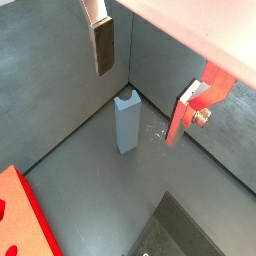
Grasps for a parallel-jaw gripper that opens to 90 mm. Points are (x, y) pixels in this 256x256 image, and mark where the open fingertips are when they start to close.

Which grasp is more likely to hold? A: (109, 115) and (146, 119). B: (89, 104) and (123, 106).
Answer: A

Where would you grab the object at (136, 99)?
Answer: [[105, 128], [149, 108]]

